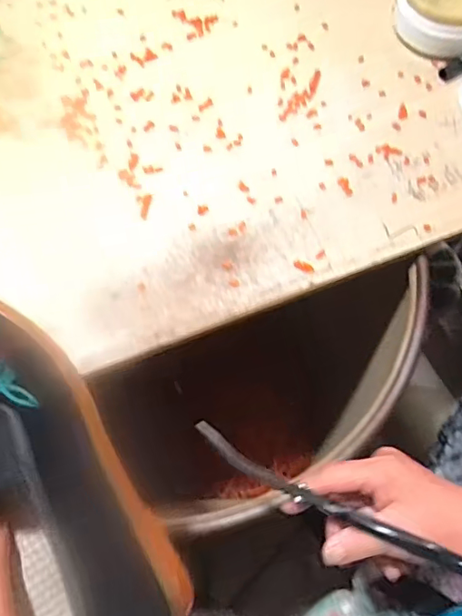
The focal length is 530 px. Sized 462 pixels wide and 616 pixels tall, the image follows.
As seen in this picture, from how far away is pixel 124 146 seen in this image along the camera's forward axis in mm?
519

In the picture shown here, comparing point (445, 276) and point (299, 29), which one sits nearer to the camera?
point (299, 29)

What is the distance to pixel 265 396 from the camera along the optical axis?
37.20 inches

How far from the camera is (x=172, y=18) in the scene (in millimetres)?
581

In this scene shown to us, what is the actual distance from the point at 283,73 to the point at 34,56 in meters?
0.264

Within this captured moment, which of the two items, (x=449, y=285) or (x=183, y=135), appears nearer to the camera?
(x=183, y=135)

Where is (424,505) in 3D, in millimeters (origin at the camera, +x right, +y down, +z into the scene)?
(112, 115, 308)

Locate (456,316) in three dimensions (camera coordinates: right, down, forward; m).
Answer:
(0.453, 0.016, 1.062)

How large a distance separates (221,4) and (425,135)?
0.272 meters

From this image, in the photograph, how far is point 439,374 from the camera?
3.677 ft

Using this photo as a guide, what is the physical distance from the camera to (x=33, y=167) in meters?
0.503

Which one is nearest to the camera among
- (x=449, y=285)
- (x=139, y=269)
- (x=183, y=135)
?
(x=139, y=269)

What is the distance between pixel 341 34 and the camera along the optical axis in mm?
577

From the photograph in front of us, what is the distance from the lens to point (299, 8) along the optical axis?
0.592 meters

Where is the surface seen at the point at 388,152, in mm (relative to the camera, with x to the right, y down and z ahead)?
(156, -155, 524)

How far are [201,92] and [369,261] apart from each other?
24.7cm

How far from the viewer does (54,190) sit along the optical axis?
1.626 feet

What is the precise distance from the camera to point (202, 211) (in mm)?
495

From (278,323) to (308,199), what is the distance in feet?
1.460

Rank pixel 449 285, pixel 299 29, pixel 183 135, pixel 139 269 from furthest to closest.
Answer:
pixel 449 285
pixel 299 29
pixel 183 135
pixel 139 269

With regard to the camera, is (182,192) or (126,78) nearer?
(182,192)

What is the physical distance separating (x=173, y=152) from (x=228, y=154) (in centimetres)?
5.3

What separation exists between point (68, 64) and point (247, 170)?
8.88 inches
